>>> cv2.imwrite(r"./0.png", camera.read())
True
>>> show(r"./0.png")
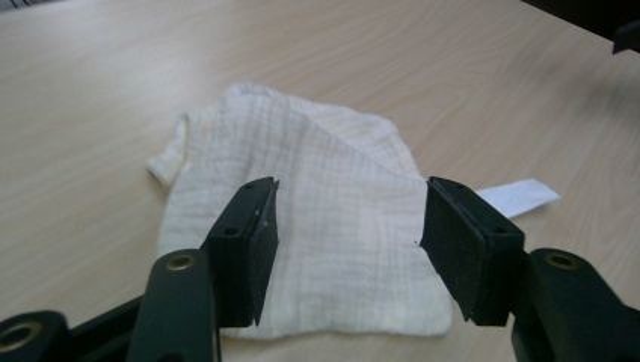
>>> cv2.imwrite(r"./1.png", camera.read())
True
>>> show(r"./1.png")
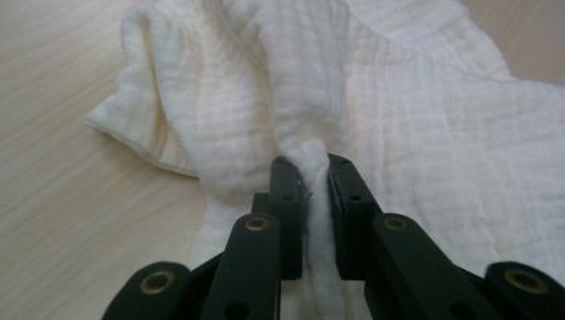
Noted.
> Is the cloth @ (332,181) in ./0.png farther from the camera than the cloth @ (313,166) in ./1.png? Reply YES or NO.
YES
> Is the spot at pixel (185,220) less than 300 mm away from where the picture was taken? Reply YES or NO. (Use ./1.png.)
YES
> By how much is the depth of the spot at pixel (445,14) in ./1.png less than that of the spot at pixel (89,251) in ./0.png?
27 mm
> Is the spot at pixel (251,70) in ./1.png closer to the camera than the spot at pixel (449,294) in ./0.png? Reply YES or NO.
YES
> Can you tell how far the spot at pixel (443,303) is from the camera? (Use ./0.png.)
approx. 199 mm
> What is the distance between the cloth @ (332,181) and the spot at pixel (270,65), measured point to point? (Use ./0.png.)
approx. 170 mm
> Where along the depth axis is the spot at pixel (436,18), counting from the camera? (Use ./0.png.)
approx. 435 mm
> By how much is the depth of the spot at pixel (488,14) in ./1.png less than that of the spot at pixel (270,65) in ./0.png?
151 mm
